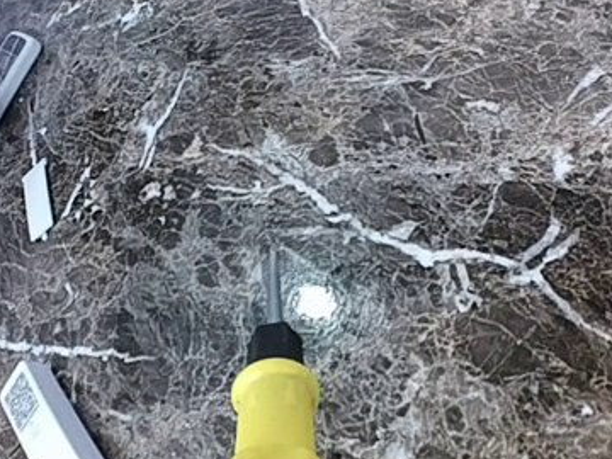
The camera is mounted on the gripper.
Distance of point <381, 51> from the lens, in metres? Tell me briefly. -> The z-distance from the camera to point <381, 51> is 0.288 m.
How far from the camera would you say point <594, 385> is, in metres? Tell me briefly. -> The estimated depth of point <594, 385> from the camera is 0.197 m.
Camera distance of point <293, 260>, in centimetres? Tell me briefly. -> In camera coordinates, point <293, 260> has a depth of 27.4 cm.
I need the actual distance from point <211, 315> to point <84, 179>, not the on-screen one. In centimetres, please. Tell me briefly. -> Point <211, 315> and point <84, 179> sit about 14.8 cm from each other.
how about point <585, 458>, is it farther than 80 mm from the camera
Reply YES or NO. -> YES.
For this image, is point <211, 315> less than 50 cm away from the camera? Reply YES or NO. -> YES.
